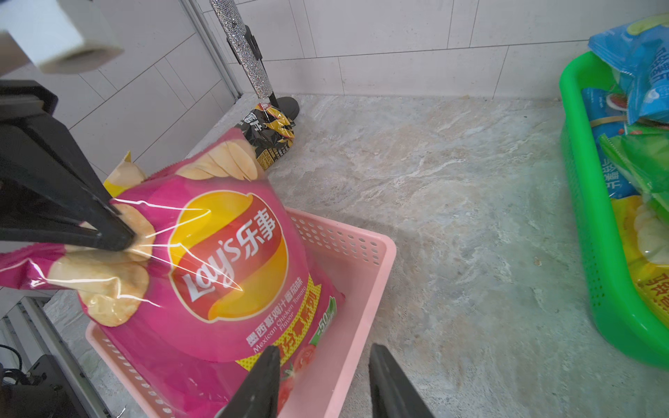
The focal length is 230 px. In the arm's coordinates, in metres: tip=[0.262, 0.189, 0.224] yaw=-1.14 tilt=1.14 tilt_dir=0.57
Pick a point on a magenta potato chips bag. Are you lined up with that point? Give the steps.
Magenta potato chips bag: at (217, 290)
Spot straight below the gripper: (380, 390)
Error right in the image: about -0.090 m
Error up in the image: about 0.046 m
Image right, in the arm's axes = (cos(yaw), sin(yaw)) = (cos(-1.14), sin(-1.14)) = (0.418, -0.909)
Image up, in the arm's axes = (-sin(yaw), cos(yaw)) = (0.909, 0.418)
Move = error right * image right + error up * image up = -0.090 * (0.418, -0.909) + 0.046 * (0.909, 0.418) = (0.004, 0.101) m
Goal = tip + move = (0.262, 0.189) + (0.004, 0.101) = (0.266, 0.290) m
Length of the move = sqrt(0.004^2 + 0.101^2) = 0.101 m
Lined up (within 0.02 m)? 0.101 >= 0.02, so no
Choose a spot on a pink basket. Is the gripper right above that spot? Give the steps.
Pink basket: at (355, 253)
Spot straight below the gripper: (380, 390)
Error right in the image: about -0.013 m
Error up in the image: about 0.145 m
Image right, in the arm's axes = (cos(yaw), sin(yaw)) = (cos(-1.14), sin(-1.14)) = (0.418, -0.909)
Image up, in the arm's axes = (-sin(yaw), cos(yaw)) = (0.909, 0.418)
Move = error right * image right + error up * image up = -0.013 * (0.418, -0.909) + 0.145 * (0.909, 0.418) = (0.126, 0.072) m
Goal = tip + move = (0.262, 0.189) + (0.126, 0.072) = (0.388, 0.261) m
Length of the move = sqrt(0.126^2 + 0.072^2) = 0.145 m
Lined up (within 0.02 m)? 0.145 >= 0.02, so no
